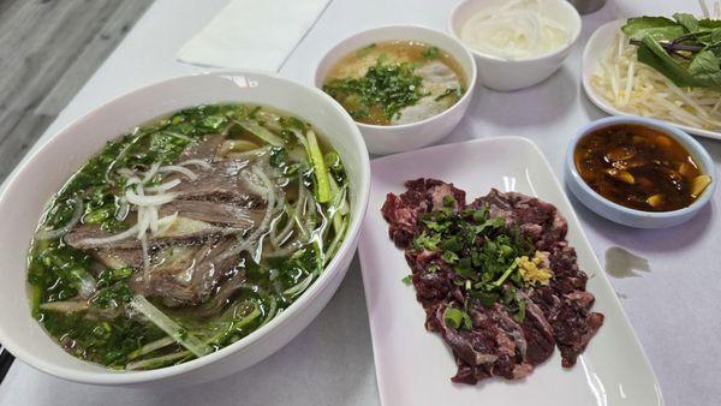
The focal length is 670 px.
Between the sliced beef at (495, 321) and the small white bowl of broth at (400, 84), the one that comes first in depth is the sliced beef.
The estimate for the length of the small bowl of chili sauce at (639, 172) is 0.097 m.
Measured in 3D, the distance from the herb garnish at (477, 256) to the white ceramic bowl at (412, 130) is 0.098 m.
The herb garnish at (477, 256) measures 0.063 m across.
